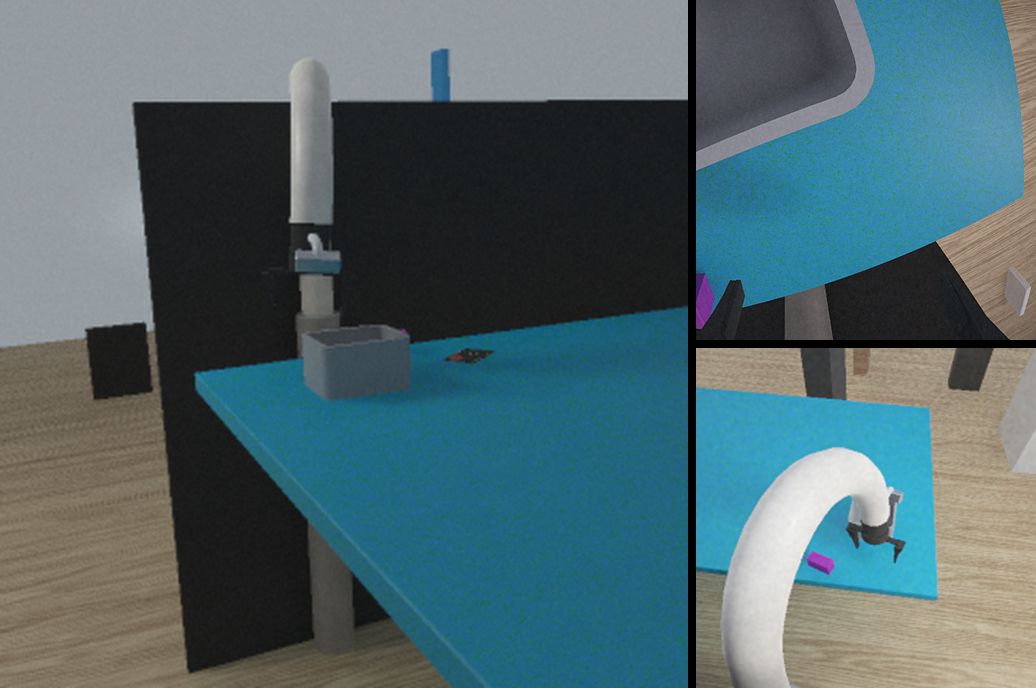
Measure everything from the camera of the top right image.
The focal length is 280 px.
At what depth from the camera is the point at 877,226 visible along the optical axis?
20.1 centimetres

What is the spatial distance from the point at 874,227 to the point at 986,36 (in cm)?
15.6

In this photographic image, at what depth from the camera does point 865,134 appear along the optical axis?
6.77 inches

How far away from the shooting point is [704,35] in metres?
0.123

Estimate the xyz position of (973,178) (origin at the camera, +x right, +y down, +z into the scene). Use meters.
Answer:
(0.084, 0.007, 0.207)

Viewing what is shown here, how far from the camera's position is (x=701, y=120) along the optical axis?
5.52 inches

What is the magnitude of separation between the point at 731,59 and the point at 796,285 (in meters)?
0.172

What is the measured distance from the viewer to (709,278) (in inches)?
7.33

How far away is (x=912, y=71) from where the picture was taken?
0.164 metres

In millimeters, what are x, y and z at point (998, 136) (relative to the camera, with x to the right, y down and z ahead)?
(101, -25, 199)

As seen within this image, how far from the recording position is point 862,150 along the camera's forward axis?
6.92 inches

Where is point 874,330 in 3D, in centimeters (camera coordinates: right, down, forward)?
(2.6, 30.4, 47.9)

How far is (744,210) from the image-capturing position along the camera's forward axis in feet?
0.563

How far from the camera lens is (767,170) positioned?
0.542ft
